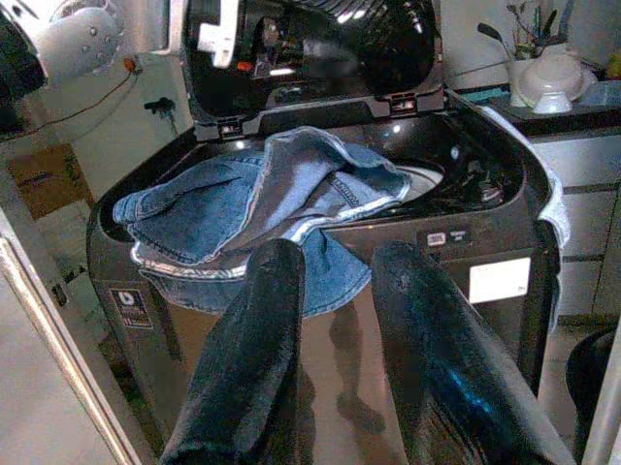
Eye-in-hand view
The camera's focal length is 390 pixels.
Q: How far into the scene is the spot at (384, 95), counting from the camera? A rough figure will do.
A: 670 millimeters
Q: How far into the scene is the spot at (42, 25), counting from the camera? A rough figure will do.
A: 218 millimeters
Q: How far into the scene is the spot at (472, 144), counting from the camera? A rough figure will do.
A: 529 millimeters
Q: How far into the scene is the spot at (564, 232), counting from the camera? A rough figure will do.
A: 383 millimeters
Q: How far into the scene is the spot at (465, 131), counting from the camera? A rough figure will do.
A: 571 millimeters
Q: How far into the scene is the spot at (319, 276), counting from the camera? A rough figure will do.
A: 386 millimeters
Q: Give the depth of the spot at (253, 102) relative to the camera. A rough figure will do.
A: 713 millimeters
